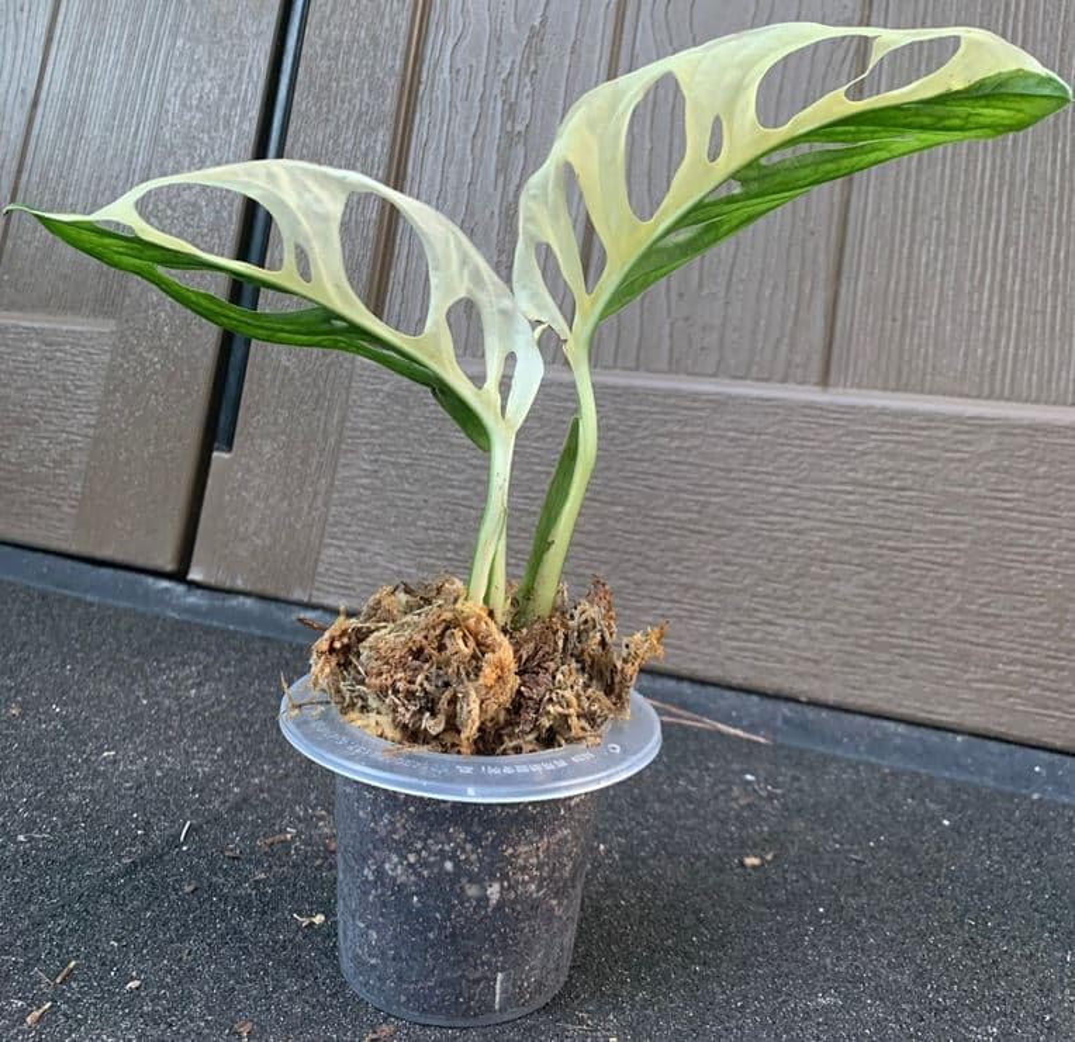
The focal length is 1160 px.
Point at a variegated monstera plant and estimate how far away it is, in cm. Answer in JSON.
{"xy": [550, 225], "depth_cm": 32.4}
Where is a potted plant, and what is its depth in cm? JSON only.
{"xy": [500, 655], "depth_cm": 31.2}
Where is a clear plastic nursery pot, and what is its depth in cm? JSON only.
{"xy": [460, 861], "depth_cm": 31.8}
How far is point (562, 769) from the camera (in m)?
0.309
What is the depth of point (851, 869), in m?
0.430
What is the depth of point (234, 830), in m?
0.418
